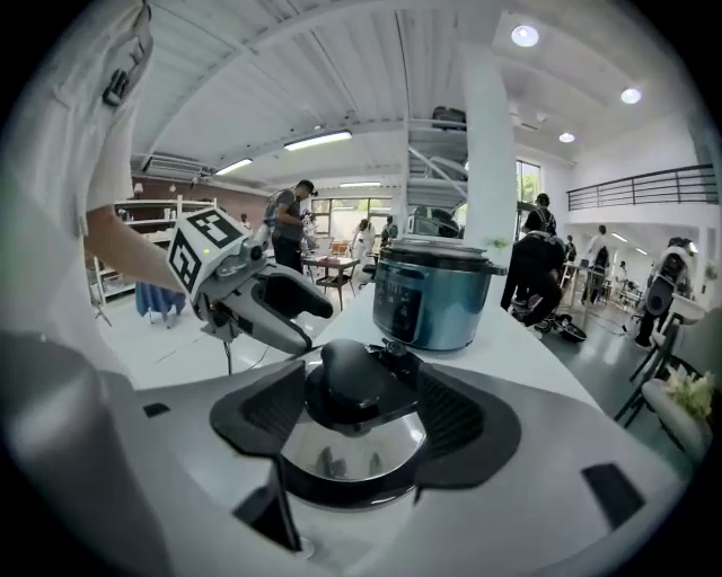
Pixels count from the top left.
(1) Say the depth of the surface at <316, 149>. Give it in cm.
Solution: 307.2 cm
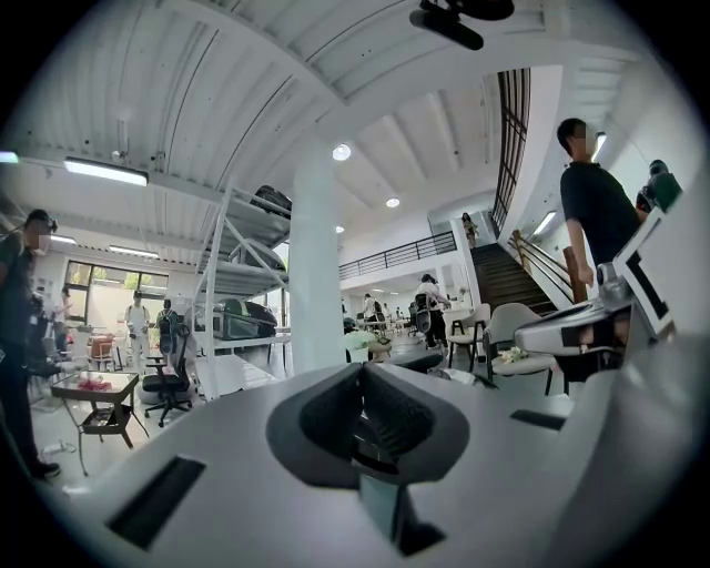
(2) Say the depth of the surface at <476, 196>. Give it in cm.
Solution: 515.7 cm
